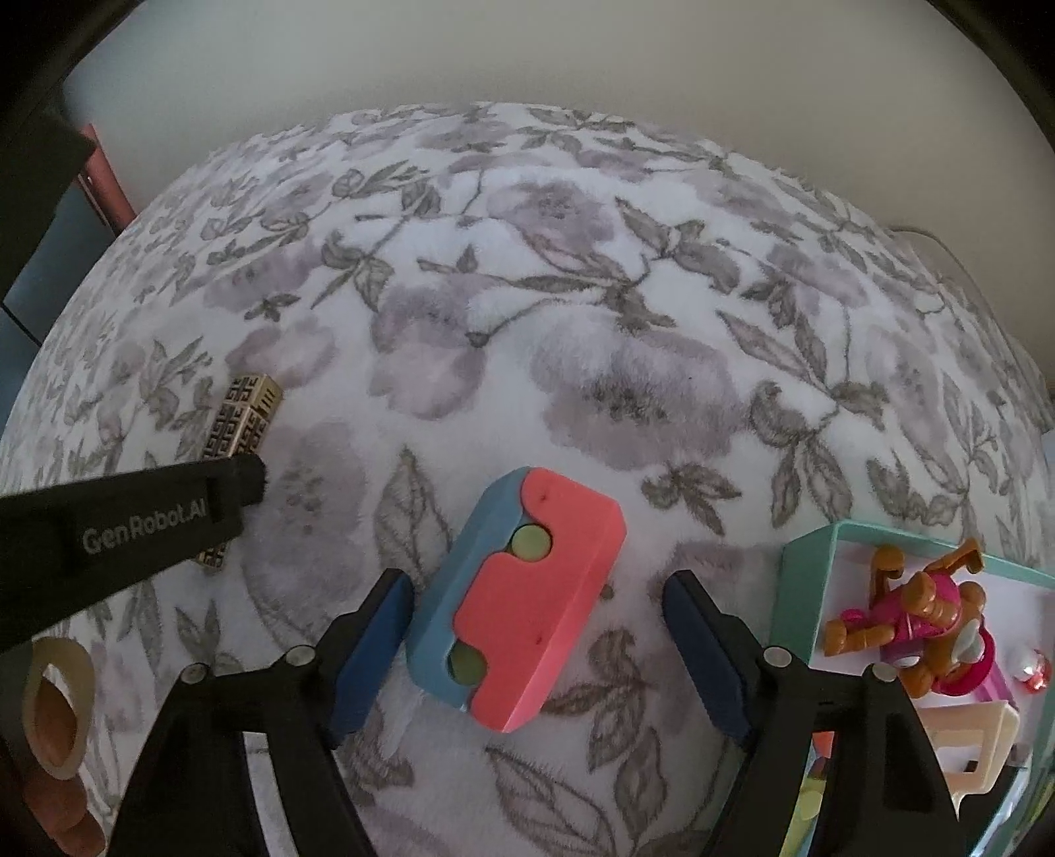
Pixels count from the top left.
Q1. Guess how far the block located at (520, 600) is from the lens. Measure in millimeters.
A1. Roughly 99 mm.

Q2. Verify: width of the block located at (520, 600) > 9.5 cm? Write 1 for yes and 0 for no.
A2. 0

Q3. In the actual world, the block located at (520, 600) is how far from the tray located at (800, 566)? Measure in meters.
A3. Roughly 0.08 m.

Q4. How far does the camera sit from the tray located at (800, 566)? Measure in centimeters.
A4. Roughly 10 cm.

